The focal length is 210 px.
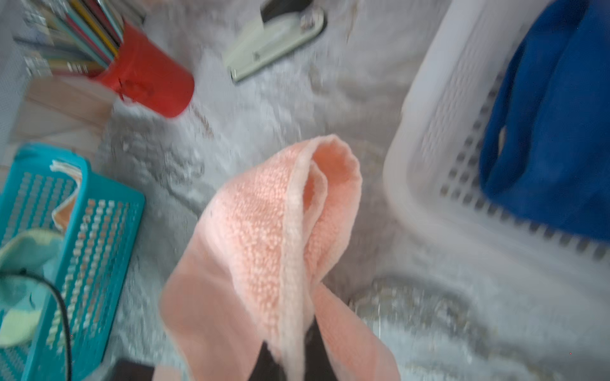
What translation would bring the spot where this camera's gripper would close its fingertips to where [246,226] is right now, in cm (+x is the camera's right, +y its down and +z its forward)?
(-2.0, -3.3, 0.5)

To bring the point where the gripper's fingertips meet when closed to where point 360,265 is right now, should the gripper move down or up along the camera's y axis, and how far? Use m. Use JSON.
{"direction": "down", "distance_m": 0.028}

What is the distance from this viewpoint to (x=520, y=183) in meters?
0.163

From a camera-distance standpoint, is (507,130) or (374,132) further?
(374,132)

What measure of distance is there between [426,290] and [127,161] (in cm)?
51.7

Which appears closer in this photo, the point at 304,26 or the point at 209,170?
the point at 304,26

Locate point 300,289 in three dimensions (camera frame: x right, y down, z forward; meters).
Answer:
(0.004, 0.039, 0.086)

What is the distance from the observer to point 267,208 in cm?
9.8

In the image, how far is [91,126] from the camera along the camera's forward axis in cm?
50.0

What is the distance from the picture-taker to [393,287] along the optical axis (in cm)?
21.2

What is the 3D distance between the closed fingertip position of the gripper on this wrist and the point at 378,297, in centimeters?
16.0

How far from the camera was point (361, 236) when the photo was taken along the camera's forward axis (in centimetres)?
23.1

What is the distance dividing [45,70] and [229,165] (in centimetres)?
24.9

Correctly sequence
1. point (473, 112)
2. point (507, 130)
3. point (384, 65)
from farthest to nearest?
point (384, 65), point (473, 112), point (507, 130)

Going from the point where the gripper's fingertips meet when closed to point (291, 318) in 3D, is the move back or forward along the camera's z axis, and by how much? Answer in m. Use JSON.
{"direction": "back", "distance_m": 0.017}

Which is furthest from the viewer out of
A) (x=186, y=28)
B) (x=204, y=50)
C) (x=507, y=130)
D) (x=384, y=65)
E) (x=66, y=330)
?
(x=186, y=28)

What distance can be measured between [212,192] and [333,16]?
0.947 ft

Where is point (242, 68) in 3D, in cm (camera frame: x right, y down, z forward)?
(-7.1, -16.4, 31.5)

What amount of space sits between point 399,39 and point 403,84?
55 millimetres

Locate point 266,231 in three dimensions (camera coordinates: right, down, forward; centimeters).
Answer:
(-1.1, 1.8, 9.4)

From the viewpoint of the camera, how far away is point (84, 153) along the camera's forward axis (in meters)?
0.500

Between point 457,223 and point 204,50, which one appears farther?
point 204,50

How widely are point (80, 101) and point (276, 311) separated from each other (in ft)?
2.127

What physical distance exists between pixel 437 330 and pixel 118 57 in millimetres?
457

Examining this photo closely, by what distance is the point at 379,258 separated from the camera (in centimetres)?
22.0

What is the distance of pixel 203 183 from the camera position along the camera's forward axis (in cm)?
33.1

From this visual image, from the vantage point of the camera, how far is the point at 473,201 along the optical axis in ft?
0.645
